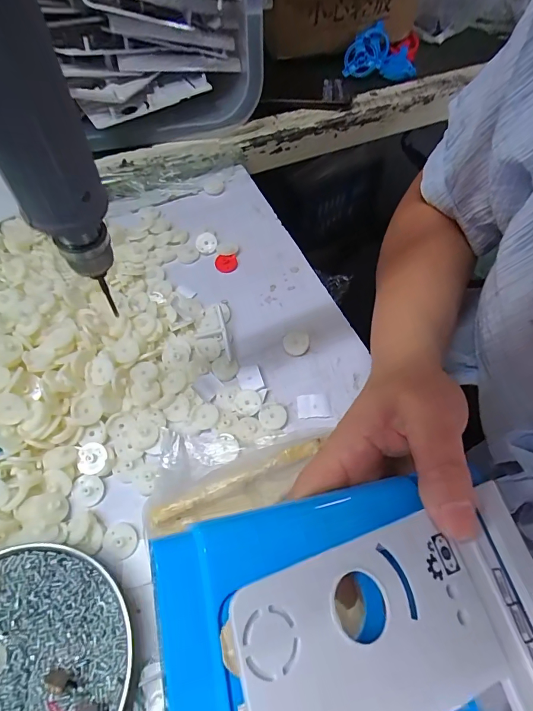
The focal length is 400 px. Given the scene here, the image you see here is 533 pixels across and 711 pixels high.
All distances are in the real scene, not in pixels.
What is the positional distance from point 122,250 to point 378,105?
40.9 centimetres

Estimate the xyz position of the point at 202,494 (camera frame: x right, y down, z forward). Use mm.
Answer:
(-43, 94, 266)

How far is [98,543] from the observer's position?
279 millimetres

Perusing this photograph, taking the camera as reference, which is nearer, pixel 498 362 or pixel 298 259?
pixel 498 362

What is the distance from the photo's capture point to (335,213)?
1.014 m

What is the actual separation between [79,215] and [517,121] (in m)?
0.235

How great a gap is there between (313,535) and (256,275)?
298mm

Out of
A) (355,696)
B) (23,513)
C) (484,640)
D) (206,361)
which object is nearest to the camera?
(355,696)

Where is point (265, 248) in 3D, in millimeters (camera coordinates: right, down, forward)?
(-1, -116, 429)

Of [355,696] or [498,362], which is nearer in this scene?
[355,696]

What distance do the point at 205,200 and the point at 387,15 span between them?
421 mm

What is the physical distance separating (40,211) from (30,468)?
0.223 metres

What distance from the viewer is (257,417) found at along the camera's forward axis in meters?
0.331

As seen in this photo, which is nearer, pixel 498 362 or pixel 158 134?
pixel 498 362

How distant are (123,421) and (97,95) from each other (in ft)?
1.202

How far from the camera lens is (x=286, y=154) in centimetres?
53.3

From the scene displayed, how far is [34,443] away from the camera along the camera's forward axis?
0.972ft

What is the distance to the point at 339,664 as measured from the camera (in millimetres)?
123

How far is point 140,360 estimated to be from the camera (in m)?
0.341

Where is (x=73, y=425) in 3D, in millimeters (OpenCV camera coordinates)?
(-150, 55, 309)

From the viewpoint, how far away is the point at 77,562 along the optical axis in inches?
10.36

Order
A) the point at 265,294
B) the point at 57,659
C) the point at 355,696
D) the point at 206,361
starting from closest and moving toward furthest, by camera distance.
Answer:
the point at 355,696 → the point at 57,659 → the point at 206,361 → the point at 265,294

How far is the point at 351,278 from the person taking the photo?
881mm
